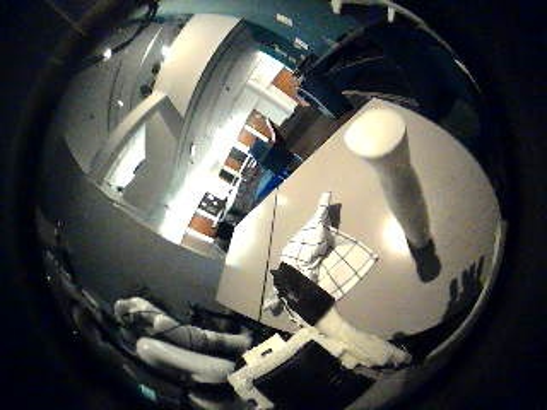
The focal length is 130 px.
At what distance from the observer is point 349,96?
1407 mm

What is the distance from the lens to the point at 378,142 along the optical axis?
0.074m

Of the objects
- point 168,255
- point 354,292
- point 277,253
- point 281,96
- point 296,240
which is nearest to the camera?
point 354,292

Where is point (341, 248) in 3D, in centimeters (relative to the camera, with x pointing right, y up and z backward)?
(19.6, -13.2, -32.5)

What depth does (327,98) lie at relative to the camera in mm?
2010

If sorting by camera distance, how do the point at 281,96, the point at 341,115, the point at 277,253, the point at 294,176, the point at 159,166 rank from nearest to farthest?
the point at 277,253 → the point at 294,176 → the point at 341,115 → the point at 159,166 → the point at 281,96

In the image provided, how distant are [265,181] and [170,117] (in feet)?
10.796

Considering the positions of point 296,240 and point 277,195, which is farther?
point 277,195

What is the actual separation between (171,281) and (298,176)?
2.450m

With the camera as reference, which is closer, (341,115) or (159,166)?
(341,115)

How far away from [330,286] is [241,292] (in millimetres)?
581

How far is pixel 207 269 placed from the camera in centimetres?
194.9

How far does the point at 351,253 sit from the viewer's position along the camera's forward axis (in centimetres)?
29.1

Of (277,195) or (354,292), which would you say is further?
(277,195)

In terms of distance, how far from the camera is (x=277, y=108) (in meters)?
4.821

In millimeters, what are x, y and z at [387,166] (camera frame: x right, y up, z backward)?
(94, 29, -80)

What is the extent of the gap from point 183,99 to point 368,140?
163.81 inches

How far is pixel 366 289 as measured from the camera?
0.683 feet

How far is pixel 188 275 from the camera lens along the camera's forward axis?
1.744 m

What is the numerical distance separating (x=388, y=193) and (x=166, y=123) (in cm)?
444.2

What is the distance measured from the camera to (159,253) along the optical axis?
1.586 metres

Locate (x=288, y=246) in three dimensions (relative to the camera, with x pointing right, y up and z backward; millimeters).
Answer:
(61, -168, -465)

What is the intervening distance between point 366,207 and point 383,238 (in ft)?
0.345
